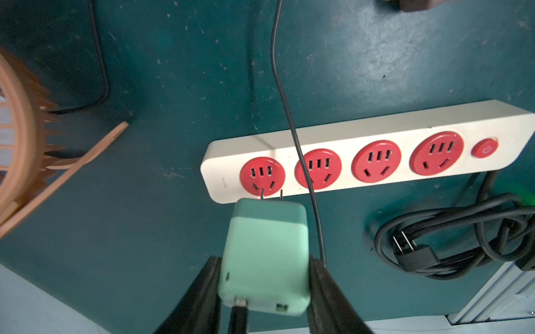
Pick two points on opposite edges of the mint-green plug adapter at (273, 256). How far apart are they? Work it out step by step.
Real span ≈ 3.8 cm
Edge pixels: (224, 250), (308, 261)
Span in the image = sqrt((308 - 224)^2 + (261 - 250)^2) = 85 px
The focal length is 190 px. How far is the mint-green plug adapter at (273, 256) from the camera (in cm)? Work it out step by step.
Distance from the camera = focal length * real span / span in the image = 190 * 3.8 / 85 = 8.5 cm
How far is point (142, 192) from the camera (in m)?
0.193
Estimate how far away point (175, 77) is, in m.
0.137
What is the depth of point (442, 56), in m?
0.134
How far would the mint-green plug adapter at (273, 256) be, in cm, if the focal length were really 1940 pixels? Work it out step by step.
Distance from the camera = focal length * real span / span in the image = 1940 * 3.8 / 85 = 86.7 cm
